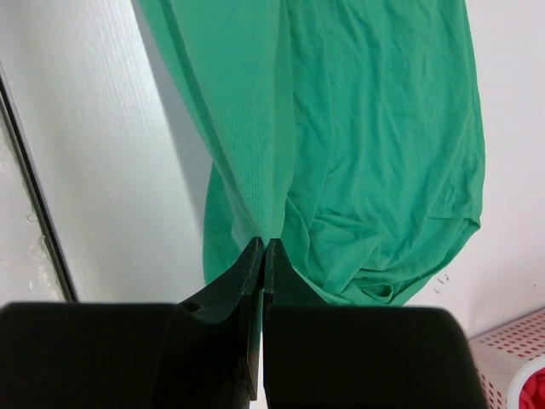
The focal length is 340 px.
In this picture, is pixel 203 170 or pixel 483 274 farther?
pixel 483 274

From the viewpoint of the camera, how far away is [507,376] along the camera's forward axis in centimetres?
36.2

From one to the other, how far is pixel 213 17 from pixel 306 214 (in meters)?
0.199

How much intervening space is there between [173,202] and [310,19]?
227 millimetres

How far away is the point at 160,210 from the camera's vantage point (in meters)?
0.319

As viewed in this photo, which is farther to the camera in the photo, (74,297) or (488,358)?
(488,358)

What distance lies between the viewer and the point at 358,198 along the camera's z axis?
1.225 ft

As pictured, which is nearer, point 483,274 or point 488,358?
point 488,358

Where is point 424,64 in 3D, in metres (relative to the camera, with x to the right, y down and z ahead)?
(0.163, -0.156, 0.375)

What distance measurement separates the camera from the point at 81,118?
290 mm

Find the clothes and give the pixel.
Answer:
(375, 145)

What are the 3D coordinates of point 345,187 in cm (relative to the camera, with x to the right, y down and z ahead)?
(7.1, -1.6, 36.6)

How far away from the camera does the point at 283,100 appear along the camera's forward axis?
0.319 meters

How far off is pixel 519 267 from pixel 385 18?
1.268 feet

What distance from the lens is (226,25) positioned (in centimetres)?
24.1

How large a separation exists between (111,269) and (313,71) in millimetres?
278

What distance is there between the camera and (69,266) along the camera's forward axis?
0.302 meters

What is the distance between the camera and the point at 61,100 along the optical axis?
0.283 metres
